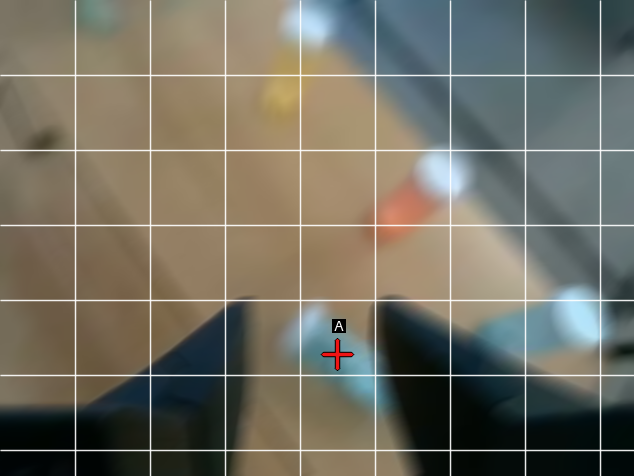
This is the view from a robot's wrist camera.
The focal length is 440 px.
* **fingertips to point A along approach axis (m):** 0.090
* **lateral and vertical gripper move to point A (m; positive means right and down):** [0.018, 0.075]
